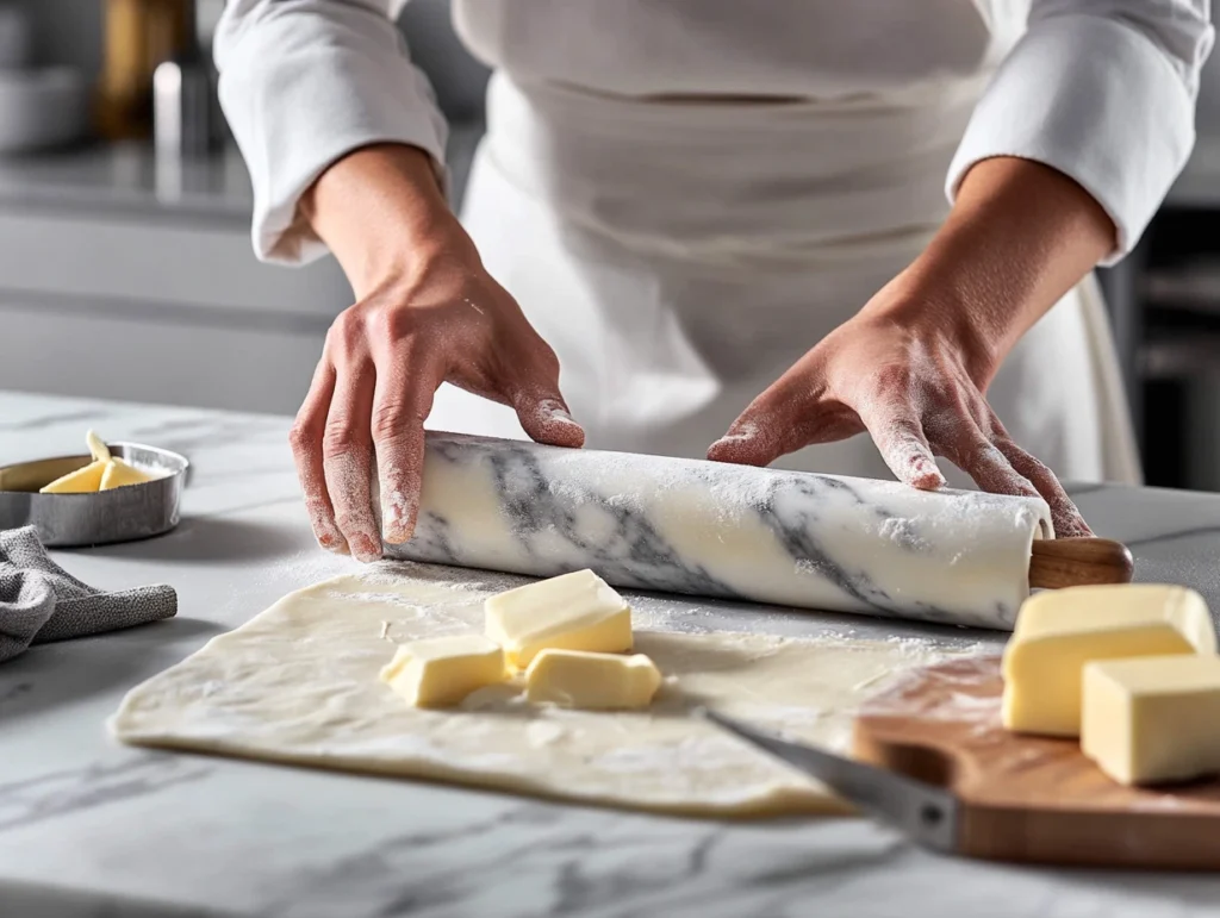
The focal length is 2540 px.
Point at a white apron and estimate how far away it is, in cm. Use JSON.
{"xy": [746, 263], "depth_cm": 173.9}
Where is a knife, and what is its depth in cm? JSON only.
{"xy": [864, 786], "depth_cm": 105.7}
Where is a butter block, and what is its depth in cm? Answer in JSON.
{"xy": [1090, 638], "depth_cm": 111.4}
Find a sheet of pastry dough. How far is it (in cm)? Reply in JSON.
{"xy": [496, 730], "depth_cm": 114.2}
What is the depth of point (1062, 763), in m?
1.09
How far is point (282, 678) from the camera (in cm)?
119.6
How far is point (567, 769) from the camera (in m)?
1.10
